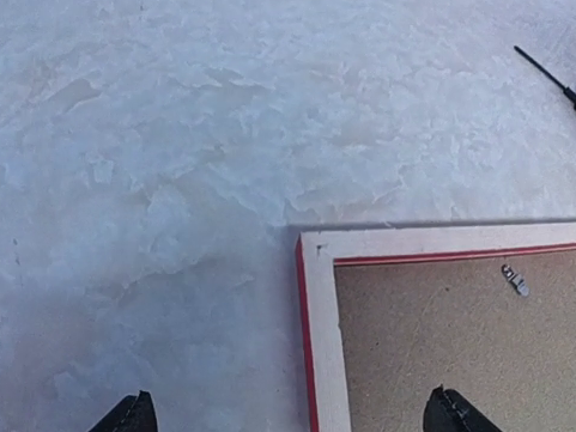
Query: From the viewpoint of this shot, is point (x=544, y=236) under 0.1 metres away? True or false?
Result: False
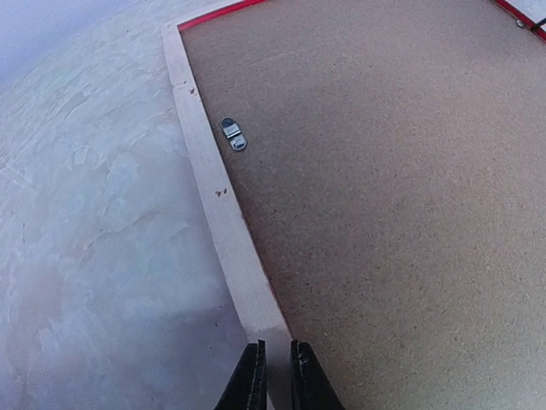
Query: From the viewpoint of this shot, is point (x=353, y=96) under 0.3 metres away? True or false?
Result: True
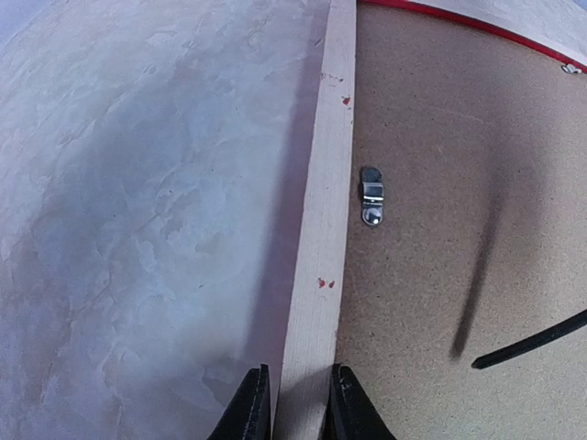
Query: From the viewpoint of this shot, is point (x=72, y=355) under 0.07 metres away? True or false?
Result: False
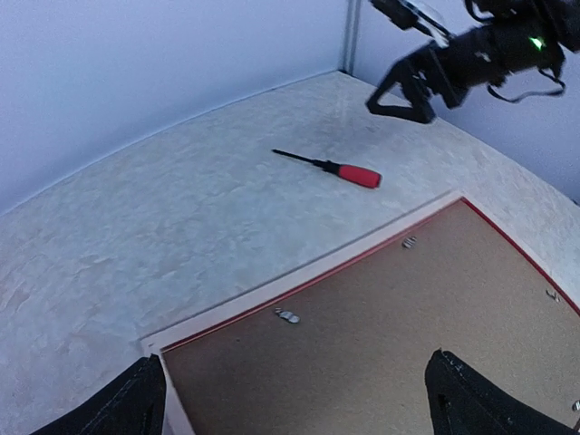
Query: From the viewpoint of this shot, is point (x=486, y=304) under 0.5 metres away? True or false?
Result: True
